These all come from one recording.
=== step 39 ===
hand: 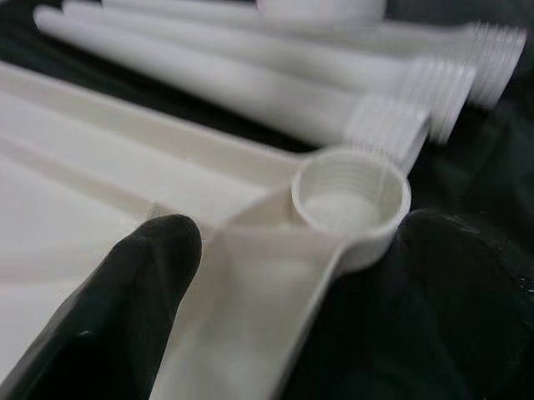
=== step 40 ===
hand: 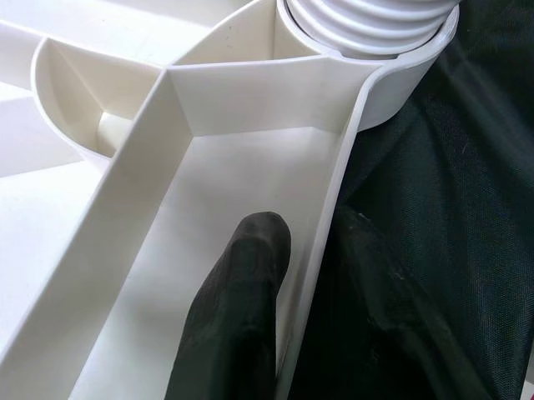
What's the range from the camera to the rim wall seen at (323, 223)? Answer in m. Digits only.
0.077
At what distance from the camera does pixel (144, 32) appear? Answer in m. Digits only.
0.159
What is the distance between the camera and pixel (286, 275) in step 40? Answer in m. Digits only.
0.099
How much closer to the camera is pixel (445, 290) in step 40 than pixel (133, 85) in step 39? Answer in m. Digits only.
0.155
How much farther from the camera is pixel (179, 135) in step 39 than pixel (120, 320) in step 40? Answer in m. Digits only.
0.096
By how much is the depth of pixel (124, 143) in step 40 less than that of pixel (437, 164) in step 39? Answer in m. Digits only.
0.099
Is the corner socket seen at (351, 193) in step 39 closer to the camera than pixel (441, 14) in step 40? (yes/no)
No.
